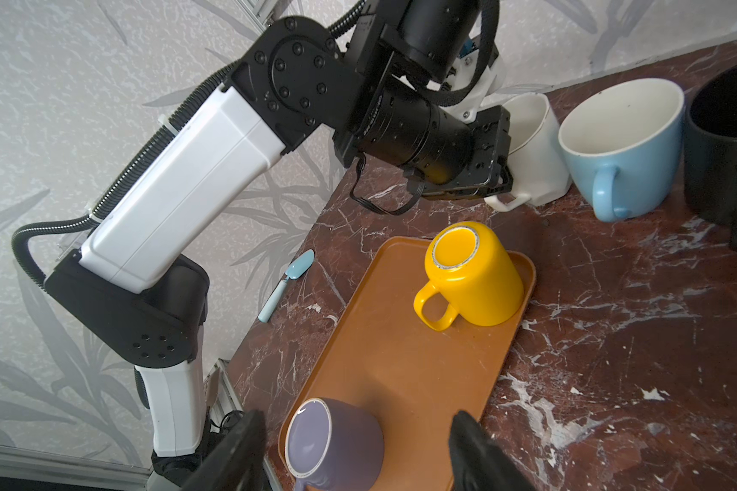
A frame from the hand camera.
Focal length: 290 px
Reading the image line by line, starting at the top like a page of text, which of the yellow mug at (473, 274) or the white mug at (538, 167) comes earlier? the white mug
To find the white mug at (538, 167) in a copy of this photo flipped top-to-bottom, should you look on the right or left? right
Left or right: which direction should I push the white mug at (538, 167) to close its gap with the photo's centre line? left
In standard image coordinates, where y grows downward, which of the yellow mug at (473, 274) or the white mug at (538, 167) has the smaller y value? the white mug
